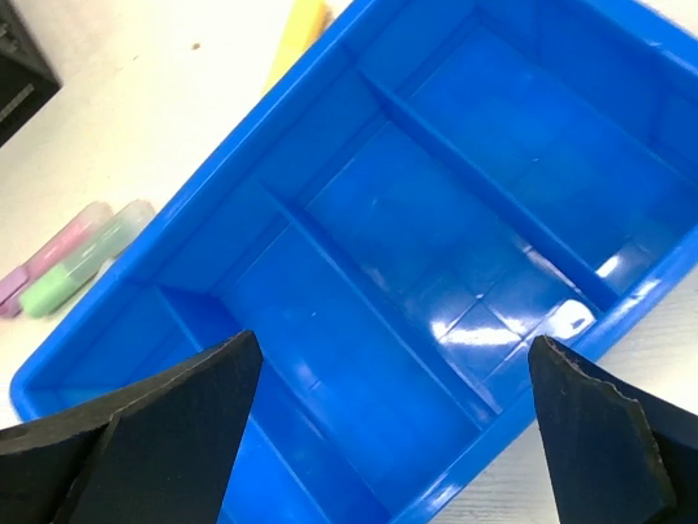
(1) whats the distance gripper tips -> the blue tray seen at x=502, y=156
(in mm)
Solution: 183 millimeters
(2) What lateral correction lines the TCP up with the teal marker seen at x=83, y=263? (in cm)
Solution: Left 23.1 centimeters
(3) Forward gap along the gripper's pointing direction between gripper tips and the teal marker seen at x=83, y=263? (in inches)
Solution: 6.3 inches
